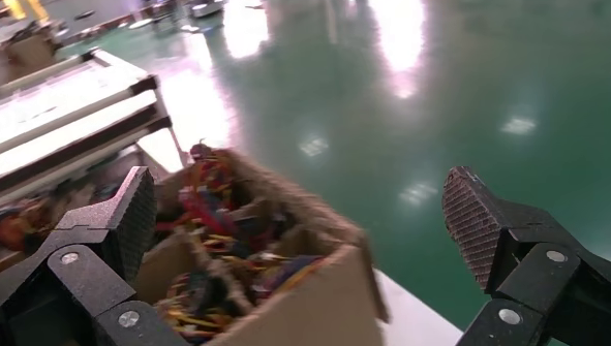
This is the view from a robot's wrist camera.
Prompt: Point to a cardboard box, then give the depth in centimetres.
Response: 282,305, 33.4 cm

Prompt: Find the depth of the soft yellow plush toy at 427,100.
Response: can't see any soft yellow plush toy

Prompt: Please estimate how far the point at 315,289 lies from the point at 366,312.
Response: about 6.4 cm

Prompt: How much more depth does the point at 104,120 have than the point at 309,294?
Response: about 74.9 cm

